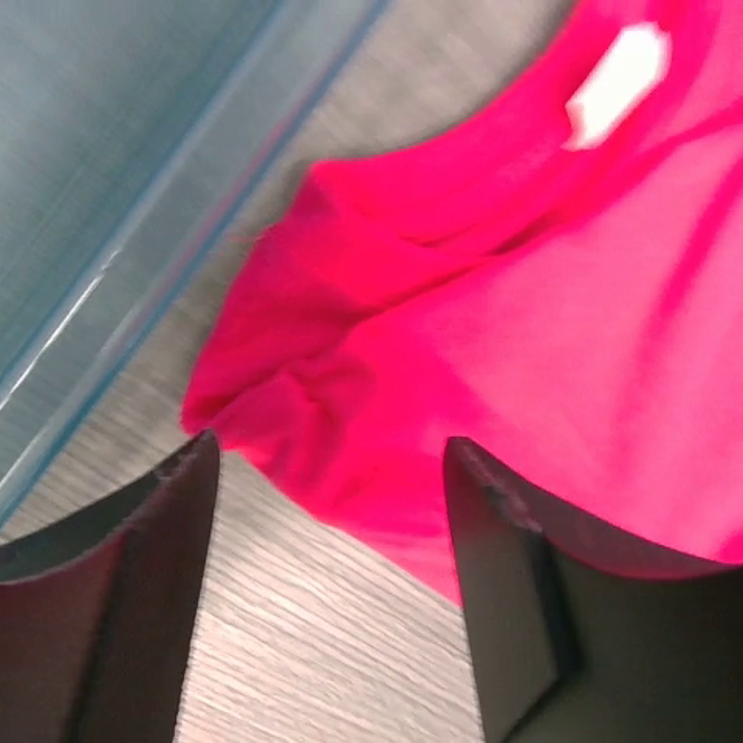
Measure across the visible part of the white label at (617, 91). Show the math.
Actual span ≈ 1.5 cm
Opposite edges: (594, 68), (633, 106)
Span in the image = √((633 − 594)² + (106 − 68)²) = 54 px
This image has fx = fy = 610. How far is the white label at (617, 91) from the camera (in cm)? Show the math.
Depth = focal length × actual span / span in the image = 610 × 1.5 / 54 = 16.9 cm
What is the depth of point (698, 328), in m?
0.21
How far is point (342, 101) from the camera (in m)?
0.17
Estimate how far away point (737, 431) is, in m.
0.23
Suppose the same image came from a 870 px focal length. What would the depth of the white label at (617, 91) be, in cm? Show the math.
Depth = focal length × actual span / span in the image = 870 × 1.5 / 54 = 24.2 cm
